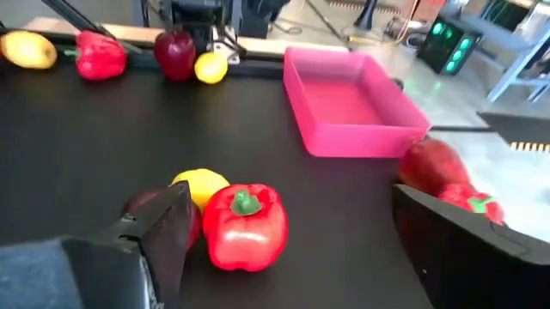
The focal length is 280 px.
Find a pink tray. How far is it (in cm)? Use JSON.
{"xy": [335, 98], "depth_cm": 56.1}
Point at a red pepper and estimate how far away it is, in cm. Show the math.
Pixel: (245, 221)
Endpoints: (203, 227), (287, 227)
Size in the image = 287 - 203 = 84 px
Actual size ~ 7.5 cm
Depth = focal length * actual size / size in the image = 280 * 7.5 / 84 = 25.0 cm
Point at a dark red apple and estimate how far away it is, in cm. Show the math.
Pixel: (174, 51)
Endpoints: (174, 29), (174, 80)
Size in the image = 80 - 29 = 51 px
Actual size ~ 8.4 cm
Depth = focal length * actual size / size in the image = 280 * 8.4 / 51 = 46.1 cm
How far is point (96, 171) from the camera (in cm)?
33.5
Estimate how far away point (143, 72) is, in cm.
52.0
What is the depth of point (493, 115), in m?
2.531
